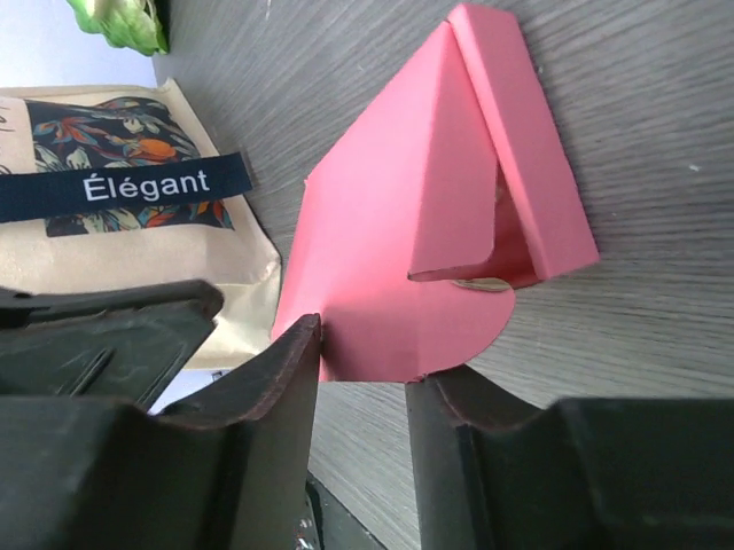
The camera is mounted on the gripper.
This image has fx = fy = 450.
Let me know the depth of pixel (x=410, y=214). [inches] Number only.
4.6
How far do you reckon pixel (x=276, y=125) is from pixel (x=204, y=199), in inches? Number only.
3.5
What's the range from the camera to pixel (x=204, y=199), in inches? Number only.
13.9
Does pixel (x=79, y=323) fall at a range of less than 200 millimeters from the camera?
yes
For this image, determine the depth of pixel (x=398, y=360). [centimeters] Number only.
10.9
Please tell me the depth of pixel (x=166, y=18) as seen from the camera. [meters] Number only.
0.497
